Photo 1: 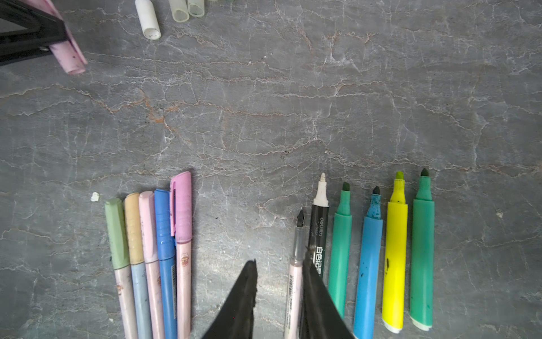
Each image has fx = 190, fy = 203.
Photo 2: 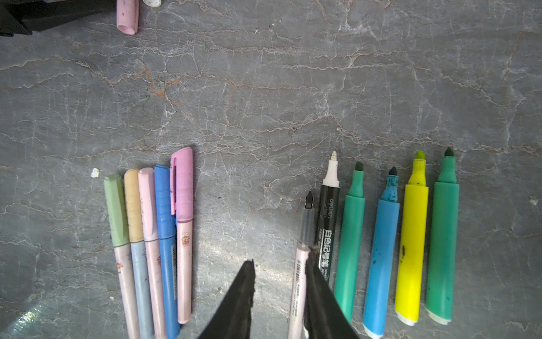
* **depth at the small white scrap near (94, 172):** 18.0cm.
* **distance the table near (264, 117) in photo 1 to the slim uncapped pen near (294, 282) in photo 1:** 13.9cm.
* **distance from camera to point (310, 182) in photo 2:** 16.4cm.
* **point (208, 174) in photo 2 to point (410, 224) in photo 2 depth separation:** 2.7cm.
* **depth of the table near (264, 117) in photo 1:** 18.4cm.
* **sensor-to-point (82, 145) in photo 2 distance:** 18.2cm.
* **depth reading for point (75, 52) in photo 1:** 16.2cm.
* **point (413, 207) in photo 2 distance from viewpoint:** 14.5cm.
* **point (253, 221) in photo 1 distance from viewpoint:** 17.8cm.
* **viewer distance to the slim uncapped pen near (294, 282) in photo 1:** 16.1cm.
